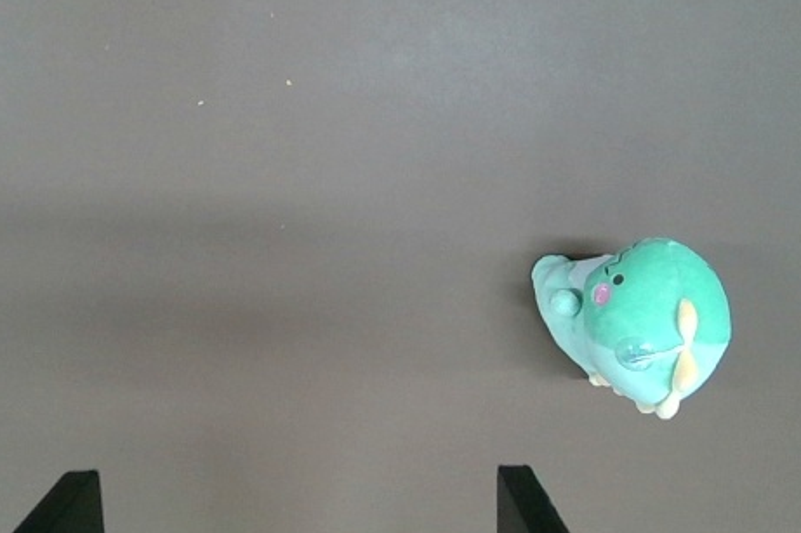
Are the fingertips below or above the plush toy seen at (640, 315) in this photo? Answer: below
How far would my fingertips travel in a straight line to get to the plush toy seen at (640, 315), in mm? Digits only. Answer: 385
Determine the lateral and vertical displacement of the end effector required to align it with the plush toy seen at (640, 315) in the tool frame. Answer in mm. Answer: 225 to the right and 34 down
